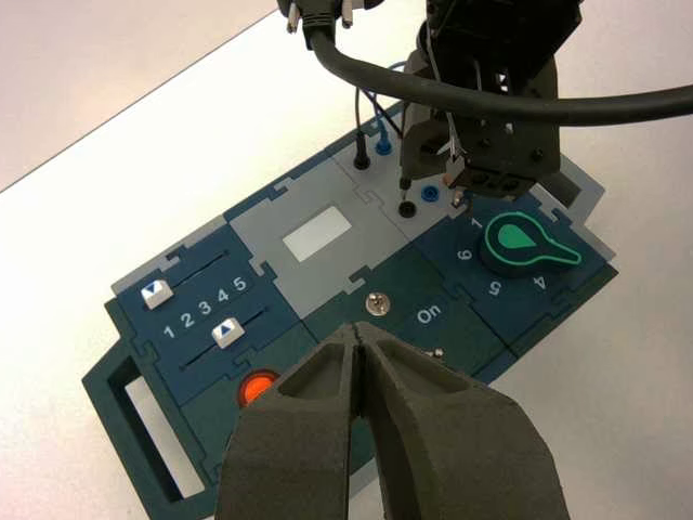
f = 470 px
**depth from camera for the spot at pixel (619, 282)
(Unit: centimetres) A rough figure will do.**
40 cm

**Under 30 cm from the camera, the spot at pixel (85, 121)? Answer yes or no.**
no

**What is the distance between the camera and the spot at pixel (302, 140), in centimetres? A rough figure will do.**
47 cm

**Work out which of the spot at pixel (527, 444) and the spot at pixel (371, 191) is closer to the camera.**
the spot at pixel (527, 444)

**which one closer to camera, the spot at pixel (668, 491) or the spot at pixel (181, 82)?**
the spot at pixel (668, 491)

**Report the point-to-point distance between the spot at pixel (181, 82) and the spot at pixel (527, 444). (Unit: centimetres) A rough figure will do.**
53 cm

